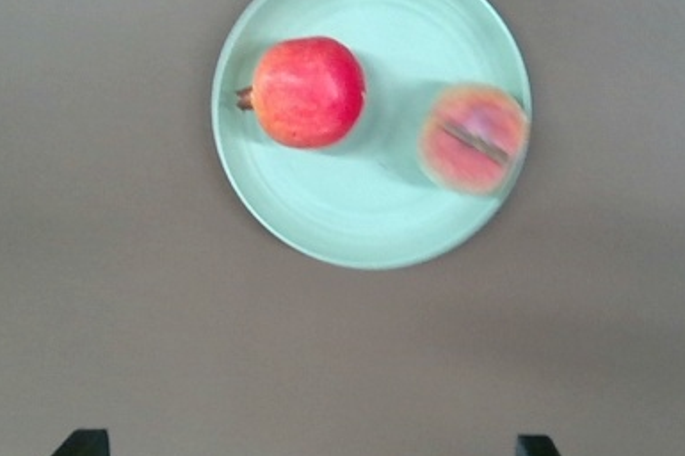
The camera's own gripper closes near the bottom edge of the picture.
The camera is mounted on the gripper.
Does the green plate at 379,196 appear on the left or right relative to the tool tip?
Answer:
right
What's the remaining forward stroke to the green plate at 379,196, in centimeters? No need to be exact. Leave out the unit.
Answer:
37
